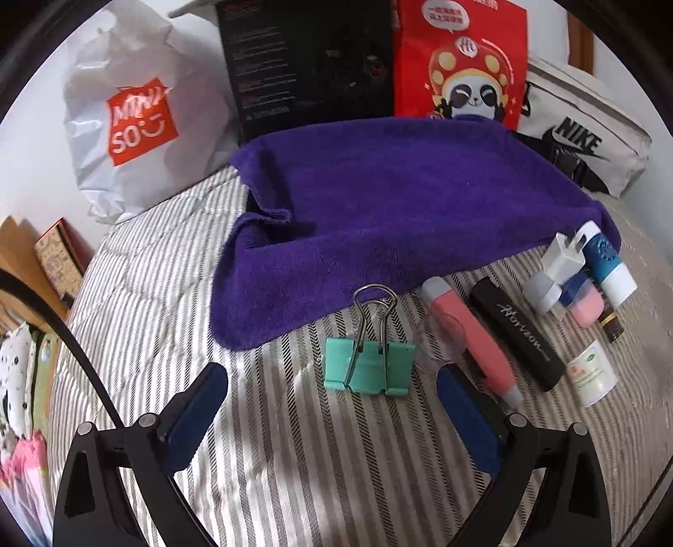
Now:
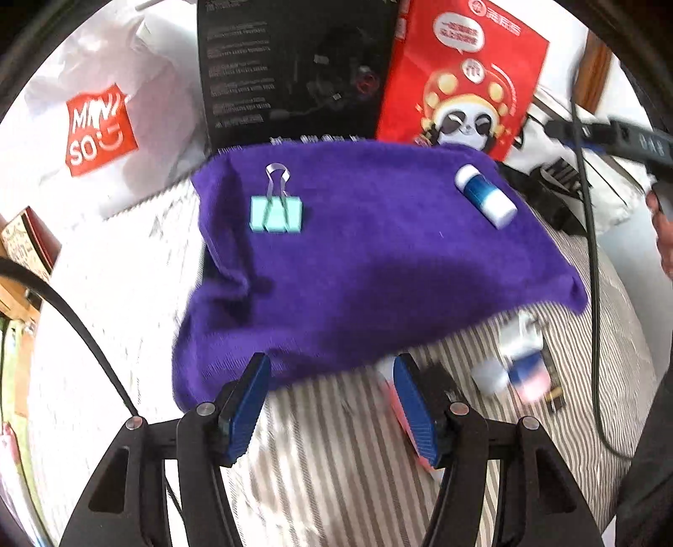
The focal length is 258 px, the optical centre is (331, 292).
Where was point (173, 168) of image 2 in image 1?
[210, 158]
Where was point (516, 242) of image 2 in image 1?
[538, 189]
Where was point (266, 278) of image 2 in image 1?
[306, 222]
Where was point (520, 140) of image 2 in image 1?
[527, 107]
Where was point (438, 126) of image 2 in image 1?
[448, 101]
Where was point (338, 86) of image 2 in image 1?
[352, 75]
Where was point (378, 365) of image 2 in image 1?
[425, 285]
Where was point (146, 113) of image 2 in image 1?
[184, 105]
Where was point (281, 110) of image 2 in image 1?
[304, 100]
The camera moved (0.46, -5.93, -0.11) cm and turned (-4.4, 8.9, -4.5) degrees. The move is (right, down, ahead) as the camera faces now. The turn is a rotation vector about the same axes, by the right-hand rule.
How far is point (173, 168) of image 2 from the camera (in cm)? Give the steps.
In image 1: (210, 158)
Lens distortion: too large to triangulate
Estimated depth ≈ 22.9 cm
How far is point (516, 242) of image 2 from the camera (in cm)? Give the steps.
In image 1: (538, 189)
Lens distortion: too large to triangulate
Estimated depth ≈ 23.6 cm
